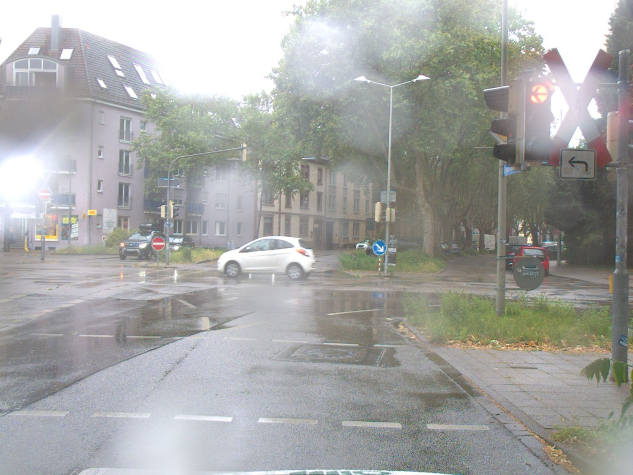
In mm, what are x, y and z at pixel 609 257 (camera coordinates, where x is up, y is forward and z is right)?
(-1288, 43175, 19636)

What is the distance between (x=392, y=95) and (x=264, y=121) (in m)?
34.3

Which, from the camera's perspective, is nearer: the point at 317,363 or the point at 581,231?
the point at 317,363

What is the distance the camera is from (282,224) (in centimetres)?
7788

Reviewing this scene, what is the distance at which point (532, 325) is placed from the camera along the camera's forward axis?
10318 mm

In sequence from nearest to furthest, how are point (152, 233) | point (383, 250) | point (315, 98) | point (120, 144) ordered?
point (383, 250) < point (152, 233) < point (315, 98) < point (120, 144)

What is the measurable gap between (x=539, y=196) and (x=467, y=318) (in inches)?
147

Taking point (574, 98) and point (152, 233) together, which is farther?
point (152, 233)

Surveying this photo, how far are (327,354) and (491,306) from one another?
4.66 metres

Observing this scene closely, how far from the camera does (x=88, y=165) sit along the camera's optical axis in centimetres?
5238

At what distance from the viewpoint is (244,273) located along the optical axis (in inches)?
902

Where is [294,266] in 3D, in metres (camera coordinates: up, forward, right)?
(-0.98, 22.63, -0.79)

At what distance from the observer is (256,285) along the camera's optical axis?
1857 cm

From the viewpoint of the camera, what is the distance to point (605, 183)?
4112cm

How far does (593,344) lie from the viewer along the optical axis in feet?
30.5

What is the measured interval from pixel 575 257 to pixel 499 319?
38.8m

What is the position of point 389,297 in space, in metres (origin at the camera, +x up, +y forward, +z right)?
(-2.48, 27.63, 3.14)

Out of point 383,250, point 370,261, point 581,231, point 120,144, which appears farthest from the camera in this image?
point 120,144

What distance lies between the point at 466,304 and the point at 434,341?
6.20 ft

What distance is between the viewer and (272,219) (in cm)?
7593

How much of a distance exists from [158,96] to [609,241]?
123 ft

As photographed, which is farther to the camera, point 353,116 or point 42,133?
point 42,133

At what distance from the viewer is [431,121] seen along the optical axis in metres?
34.5
